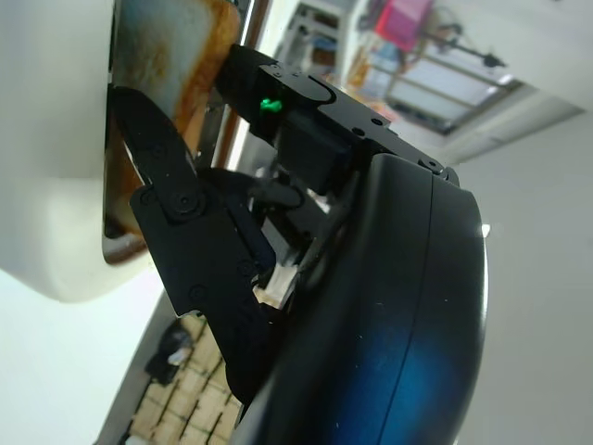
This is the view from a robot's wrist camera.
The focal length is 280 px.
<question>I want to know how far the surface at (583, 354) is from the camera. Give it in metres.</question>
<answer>Looks like 1.842 m.</answer>
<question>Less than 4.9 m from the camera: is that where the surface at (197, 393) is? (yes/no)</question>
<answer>yes</answer>
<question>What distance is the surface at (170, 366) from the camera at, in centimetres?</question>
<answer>About 284.1 cm from the camera.</answer>
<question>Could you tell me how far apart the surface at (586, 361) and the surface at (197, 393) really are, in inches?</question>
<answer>About 128.9 in.</answer>
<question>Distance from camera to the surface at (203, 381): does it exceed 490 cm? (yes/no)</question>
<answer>no</answer>
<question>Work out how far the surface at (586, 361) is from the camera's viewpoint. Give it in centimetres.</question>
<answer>Approximately 181.0 cm.</answer>
